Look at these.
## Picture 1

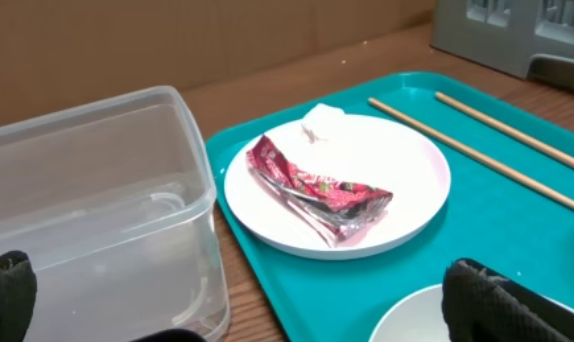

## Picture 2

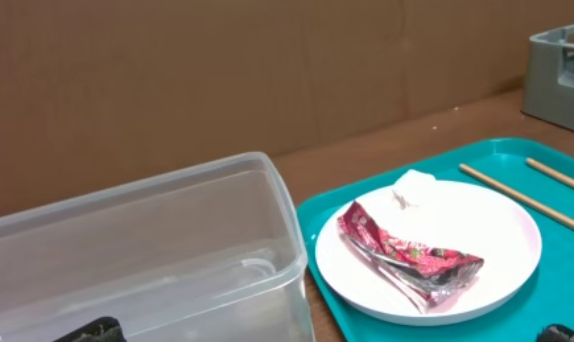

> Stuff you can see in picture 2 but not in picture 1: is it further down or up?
up
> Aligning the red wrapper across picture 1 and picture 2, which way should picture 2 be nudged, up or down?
up
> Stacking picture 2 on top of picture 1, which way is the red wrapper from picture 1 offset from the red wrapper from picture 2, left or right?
left
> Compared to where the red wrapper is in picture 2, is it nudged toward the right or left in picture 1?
left
